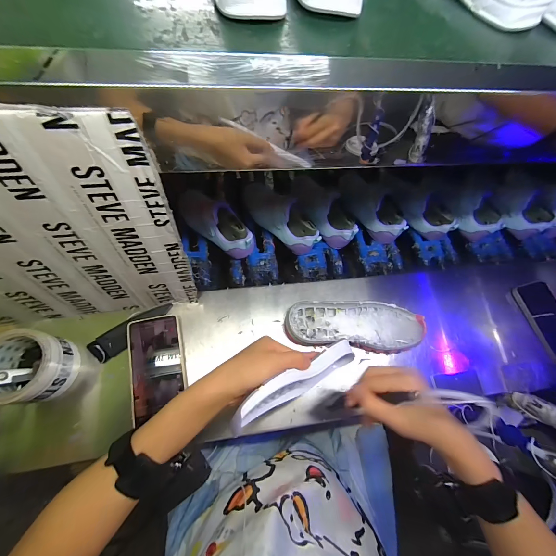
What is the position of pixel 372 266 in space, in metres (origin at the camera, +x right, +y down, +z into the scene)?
(0.209, -0.025, 0.600)

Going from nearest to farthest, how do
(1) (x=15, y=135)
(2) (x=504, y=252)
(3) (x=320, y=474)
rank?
(1) (x=15, y=135) → (3) (x=320, y=474) → (2) (x=504, y=252)

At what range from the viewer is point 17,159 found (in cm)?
22.3

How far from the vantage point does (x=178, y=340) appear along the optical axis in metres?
0.445

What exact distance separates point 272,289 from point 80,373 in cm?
34.8

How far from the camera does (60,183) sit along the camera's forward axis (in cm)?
24.6

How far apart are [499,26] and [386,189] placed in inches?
11.21

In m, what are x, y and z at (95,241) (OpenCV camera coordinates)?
(-0.214, -0.043, 0.317)

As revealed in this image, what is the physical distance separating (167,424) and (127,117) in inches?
11.24

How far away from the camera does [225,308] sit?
489 millimetres

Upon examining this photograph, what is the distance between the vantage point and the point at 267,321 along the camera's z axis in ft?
1.605

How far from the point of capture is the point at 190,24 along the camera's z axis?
0.795 feet

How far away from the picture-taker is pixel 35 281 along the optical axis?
0.358 meters

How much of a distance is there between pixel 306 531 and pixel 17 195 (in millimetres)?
473

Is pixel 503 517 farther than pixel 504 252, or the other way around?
pixel 504 252

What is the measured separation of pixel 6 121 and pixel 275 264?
430 millimetres

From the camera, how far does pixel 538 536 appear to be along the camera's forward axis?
0.261m

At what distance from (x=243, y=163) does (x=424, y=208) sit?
40.2cm

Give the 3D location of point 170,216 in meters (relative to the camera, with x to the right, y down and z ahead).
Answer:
(-0.121, -0.070, 0.304)

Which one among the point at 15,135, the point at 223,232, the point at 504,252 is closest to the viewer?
the point at 15,135

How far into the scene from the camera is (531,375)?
1.614 feet

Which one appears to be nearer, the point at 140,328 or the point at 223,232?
the point at 140,328

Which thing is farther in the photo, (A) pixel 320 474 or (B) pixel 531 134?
(B) pixel 531 134
